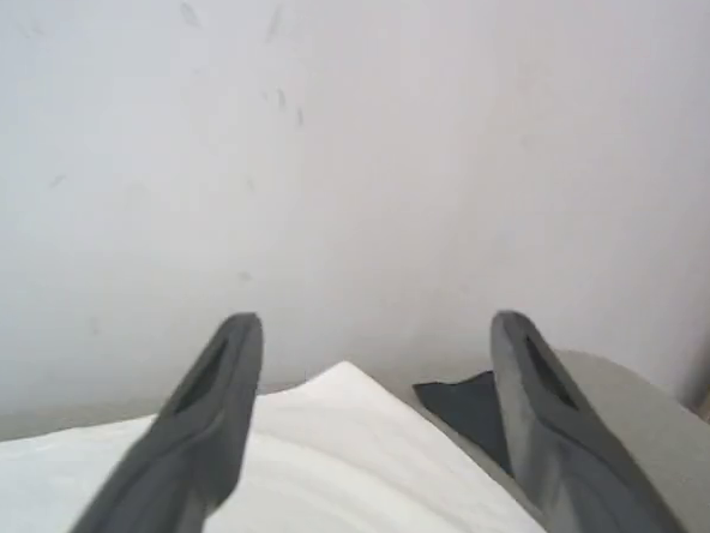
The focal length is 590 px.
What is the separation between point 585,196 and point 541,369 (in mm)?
667

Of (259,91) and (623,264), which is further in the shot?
(623,264)

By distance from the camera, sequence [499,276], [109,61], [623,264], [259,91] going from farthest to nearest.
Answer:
[623,264]
[499,276]
[259,91]
[109,61]

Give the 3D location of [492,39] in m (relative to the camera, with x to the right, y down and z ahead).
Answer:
(0.126, -0.210, 0.531)

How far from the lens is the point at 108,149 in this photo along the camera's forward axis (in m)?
0.44

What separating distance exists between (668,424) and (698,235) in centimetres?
46.2

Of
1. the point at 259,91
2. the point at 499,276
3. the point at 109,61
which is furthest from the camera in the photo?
the point at 499,276

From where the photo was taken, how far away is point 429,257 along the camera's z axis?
0.64 m

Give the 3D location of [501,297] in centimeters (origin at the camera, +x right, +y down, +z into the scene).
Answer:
(18.2, 3.9, 72.4)

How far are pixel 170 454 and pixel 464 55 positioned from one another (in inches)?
20.28

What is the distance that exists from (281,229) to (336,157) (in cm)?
8.2

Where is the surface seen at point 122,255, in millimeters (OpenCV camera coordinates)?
(-186, -9, 486)

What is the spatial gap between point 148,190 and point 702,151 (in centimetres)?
69.9

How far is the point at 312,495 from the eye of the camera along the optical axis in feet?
1.18

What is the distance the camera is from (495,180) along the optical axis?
0.62 meters

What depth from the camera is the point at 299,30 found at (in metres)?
0.45

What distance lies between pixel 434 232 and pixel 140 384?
0.32 meters

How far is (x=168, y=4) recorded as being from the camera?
0.41 metres

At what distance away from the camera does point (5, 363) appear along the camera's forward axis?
49.0cm

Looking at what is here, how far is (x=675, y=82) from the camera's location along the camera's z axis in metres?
0.67

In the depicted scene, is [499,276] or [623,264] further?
[623,264]

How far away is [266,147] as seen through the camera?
19.34 inches
